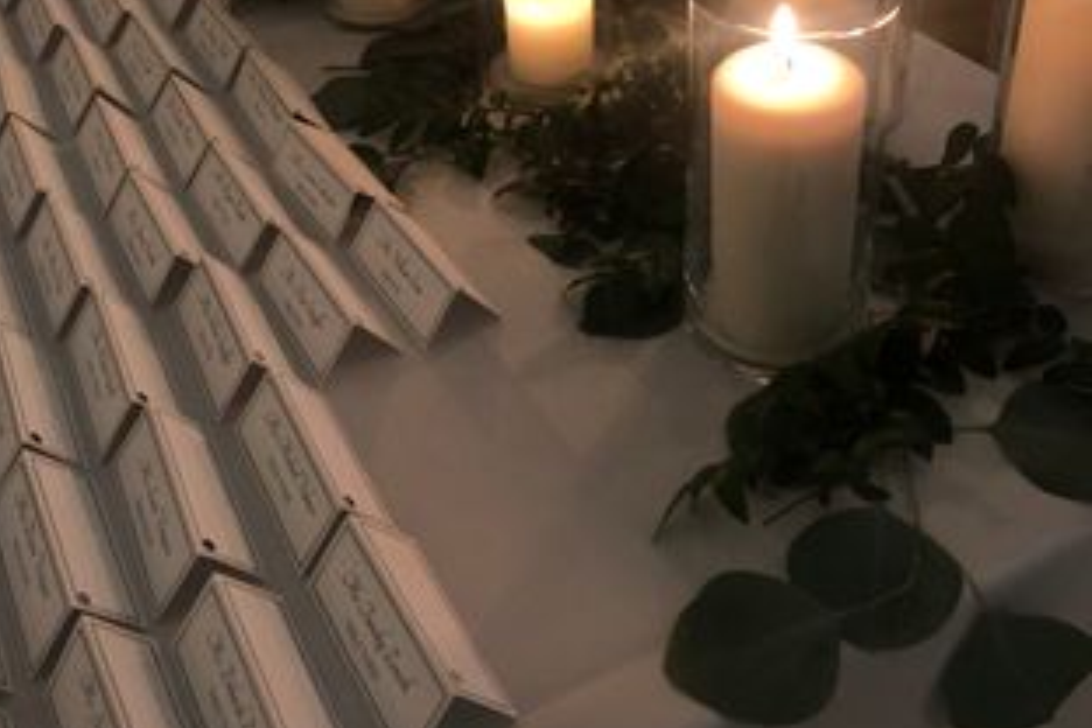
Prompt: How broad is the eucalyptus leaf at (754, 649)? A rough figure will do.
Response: 0.06 metres

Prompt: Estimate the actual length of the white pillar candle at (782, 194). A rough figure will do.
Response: 0.15 metres

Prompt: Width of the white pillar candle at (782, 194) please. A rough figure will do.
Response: 0.06 metres

